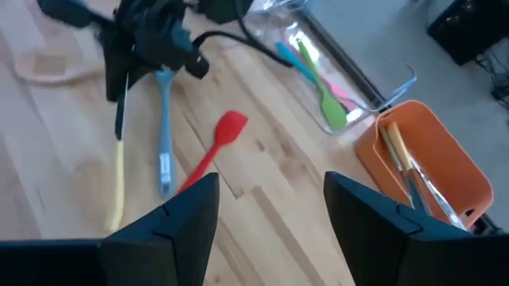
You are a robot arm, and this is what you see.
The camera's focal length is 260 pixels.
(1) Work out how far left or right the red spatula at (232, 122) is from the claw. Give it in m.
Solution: Should be 0.044 metres left.
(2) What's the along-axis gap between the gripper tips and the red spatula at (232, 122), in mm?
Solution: 313 millimetres forward.
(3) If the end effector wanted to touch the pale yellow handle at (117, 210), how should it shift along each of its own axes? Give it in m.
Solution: Move the gripper 0.185 metres left, 0.144 metres down and 0.182 metres forward.
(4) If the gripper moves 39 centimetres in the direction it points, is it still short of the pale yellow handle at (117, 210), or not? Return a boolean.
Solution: false
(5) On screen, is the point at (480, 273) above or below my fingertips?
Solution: In the picture, the point at (480, 273) is below the fingertips.
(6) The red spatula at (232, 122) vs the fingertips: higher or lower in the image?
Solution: The red spatula at (232, 122) is higher in the image.
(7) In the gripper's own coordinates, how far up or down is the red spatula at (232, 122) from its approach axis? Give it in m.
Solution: For the arm to point straight at the red spatula at (232, 122), its up/down shift in the gripper frame is 0.066 metres down.
